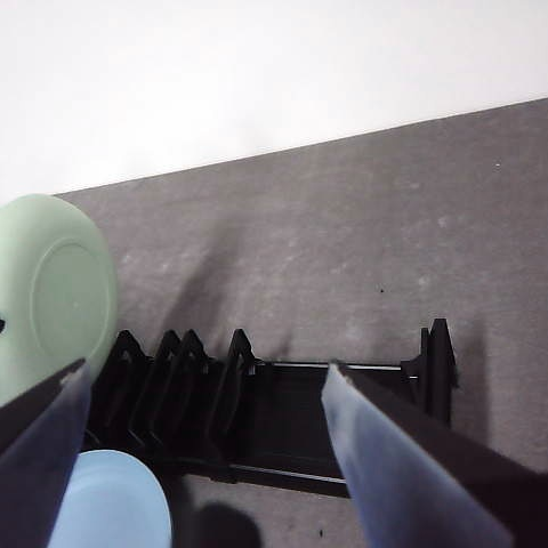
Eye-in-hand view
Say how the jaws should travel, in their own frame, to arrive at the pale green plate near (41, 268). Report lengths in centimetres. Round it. left: 14, down: 8, forward: 28
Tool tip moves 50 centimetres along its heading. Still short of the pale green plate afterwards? No
